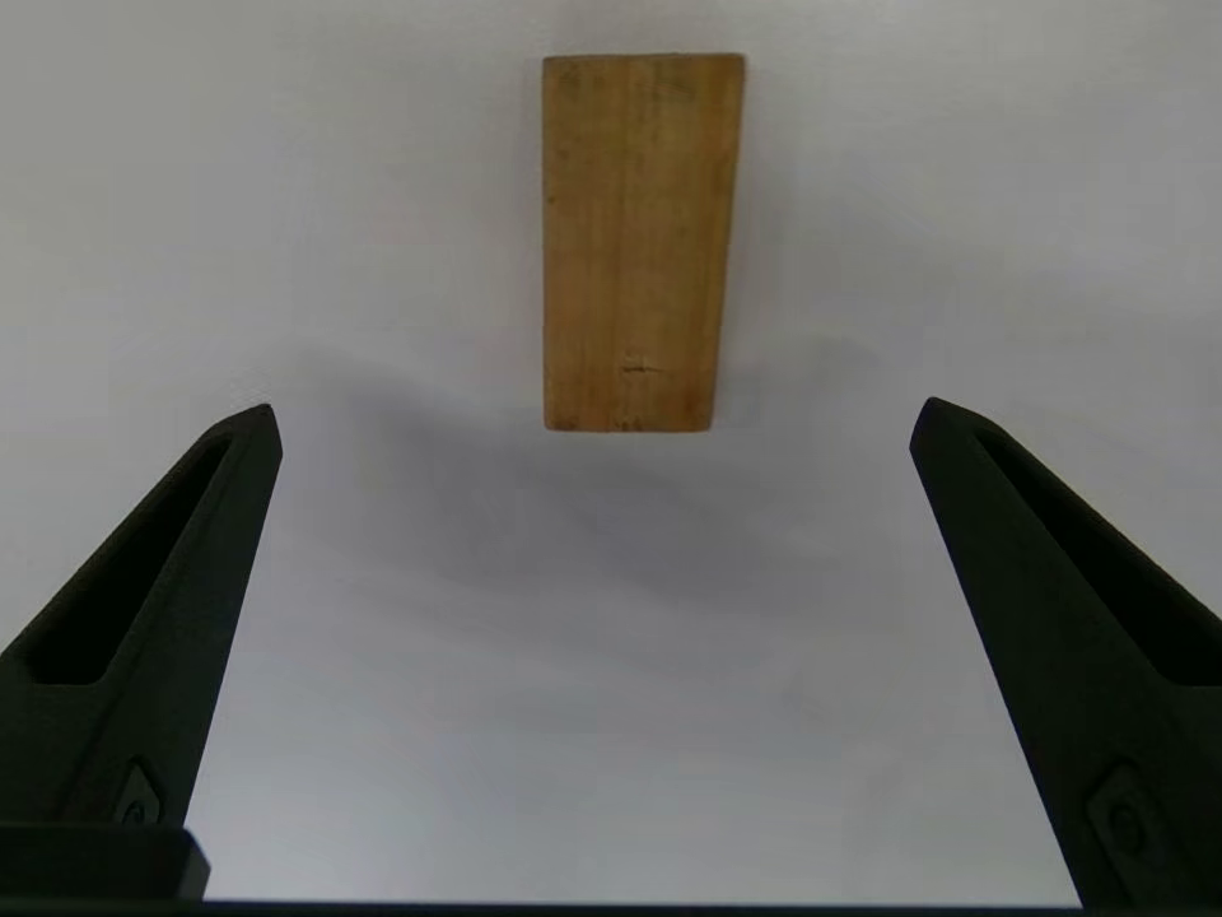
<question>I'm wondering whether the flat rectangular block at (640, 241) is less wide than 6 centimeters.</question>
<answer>yes</answer>
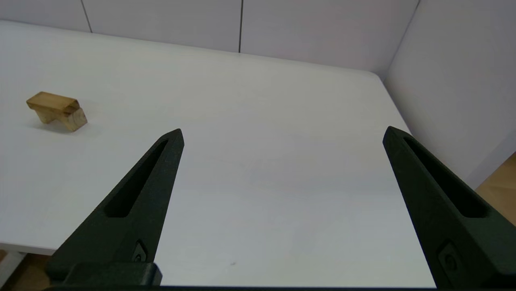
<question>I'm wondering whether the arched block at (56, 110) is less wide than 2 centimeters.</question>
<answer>no</answer>
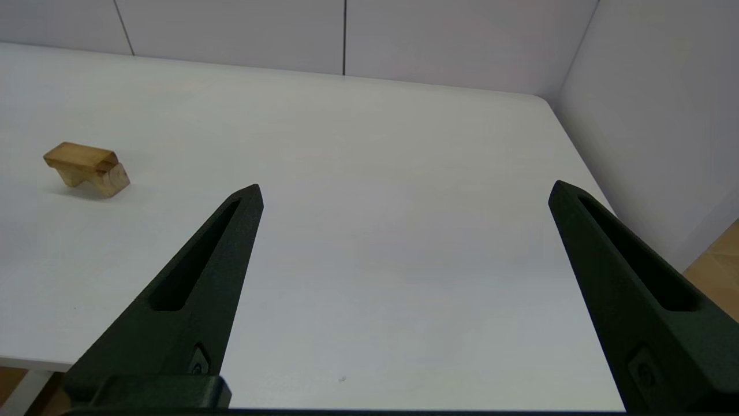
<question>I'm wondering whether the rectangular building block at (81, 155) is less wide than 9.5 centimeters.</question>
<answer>yes</answer>
